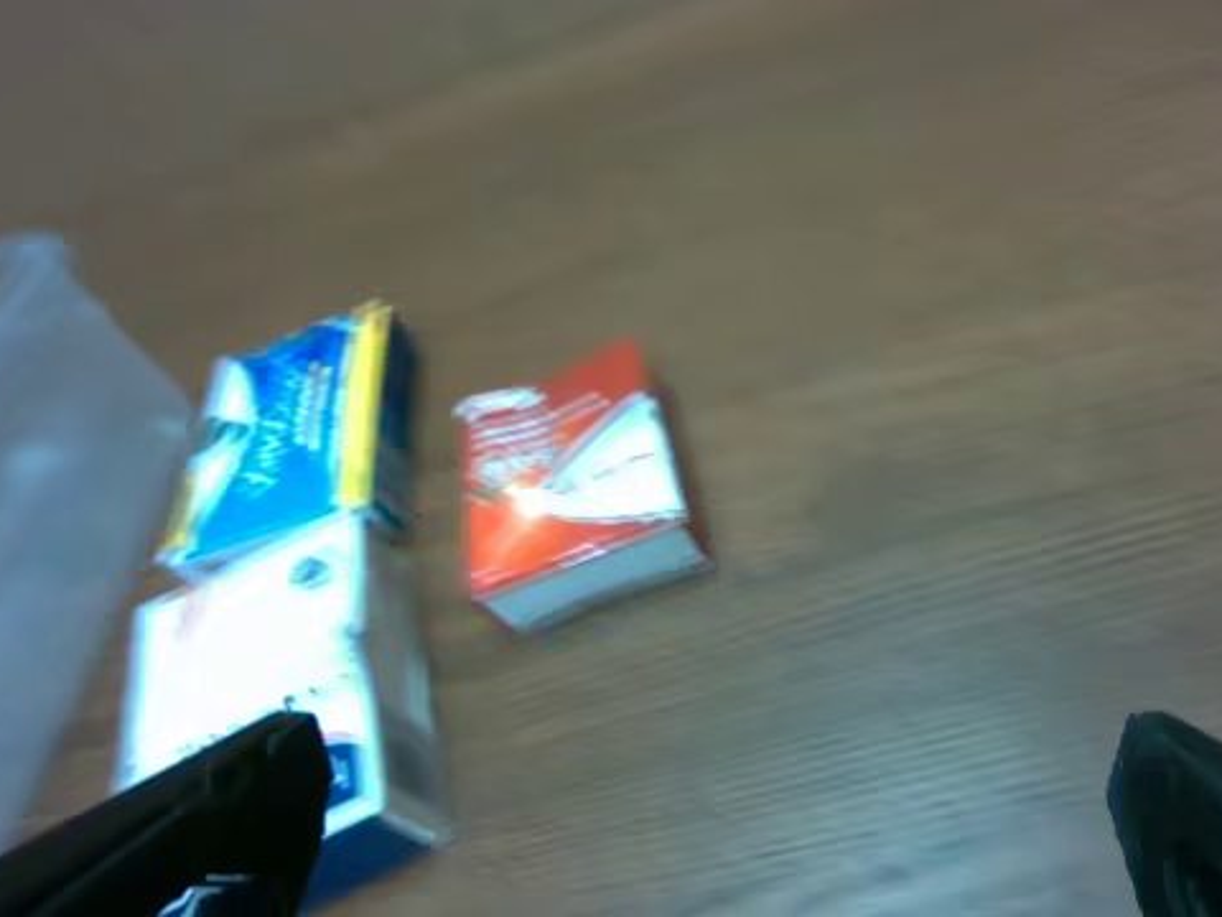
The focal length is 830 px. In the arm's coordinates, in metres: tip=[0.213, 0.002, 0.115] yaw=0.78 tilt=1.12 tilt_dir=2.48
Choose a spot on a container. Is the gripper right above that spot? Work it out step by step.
Container: at (44, 416)
Spot straight below the gripper: below the picture
Offset right in the picture ≈ -0.287 m
Offset up in the picture ≈ 0.179 m
Picture right, in the arm's axes = (cos(yaw), sin(yaw)) = (cos(0.78), sin(0.78)) = (0.711, 0.703)
Picture up, in the arm's axes = (-sin(yaw), cos(yaw)) = (-0.703, 0.711)
Move = offset right × picture right + offset up × picture up = -0.287 × (0.711, 0.703) + 0.179 × (-0.703, 0.711) = (-0.330, -0.074) m
New position = tip + move = (0.213, 0.002) + (-0.330, -0.074) = (-0.117, -0.072) m
Length of the move = √((-0.330)² + (-0.074)²) = 0.338 m
Lined up (within 0.02 m)? 0.338 ≥ 0.02, so no
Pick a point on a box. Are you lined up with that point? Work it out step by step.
Box: at (576, 505)
Spot straight below the gripper: below the picture
Offset right in the picture ≈ -0.071 m
Offset up in the picture ≈ 0.120 m
Picture right, in the arm's axes = (cos(yaw), sin(yaw)) = (cos(0.78), sin(0.78)) = (0.711, 0.703)
Picture up, in the arm's axes = (-sin(yaw), cos(yaw)) = (-0.703, 0.711)
Move = offset right × picture right + offset up × picture up = -0.071 × (0.711, 0.703) + 0.120 × (-0.703, 0.711) = (-0.135, 0.035) m
New position = tip + move = (0.213, 0.002) + (-0.135, 0.035) = (0.078, 0.037) m
Length of the move = √((-0.135)² + 0.035²) = 0.139 m
Lined up (within 0.02 m)? 0.139 ≥ 0.02, so no
